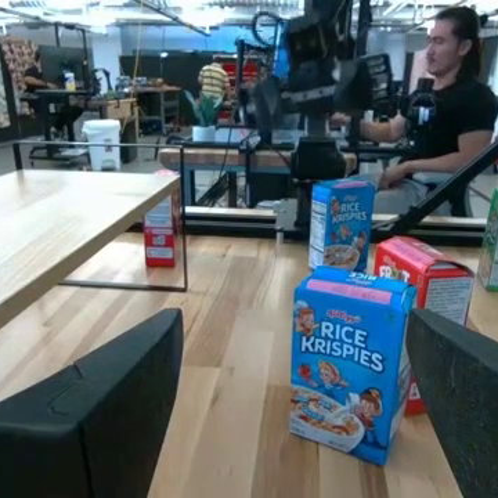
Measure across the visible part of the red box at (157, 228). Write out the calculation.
Physical size ≈ 5.2 cm
Endpoints: (144, 228), (180, 228)
Size in the image = 180 - 144 = 36 px
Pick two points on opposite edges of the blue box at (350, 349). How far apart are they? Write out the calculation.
Physical size ≈ 13.0 cm
Endpoints: (344, 452), (356, 272)
Size in the image = sqrt((356 - 344)^2 + (452 - 272)^2) = 180 px
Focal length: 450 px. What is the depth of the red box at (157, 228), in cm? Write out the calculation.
Depth = focal length * physical size / size in the image = 450 * 5.2 / 36 = 65.0 cm
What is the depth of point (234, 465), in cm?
30.9
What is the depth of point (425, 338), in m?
0.096
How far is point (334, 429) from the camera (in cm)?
31.7
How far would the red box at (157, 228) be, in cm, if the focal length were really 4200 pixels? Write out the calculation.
Depth = focal length * physical size / size in the image = 4200 * 5.2 / 36 = 606.7 cm
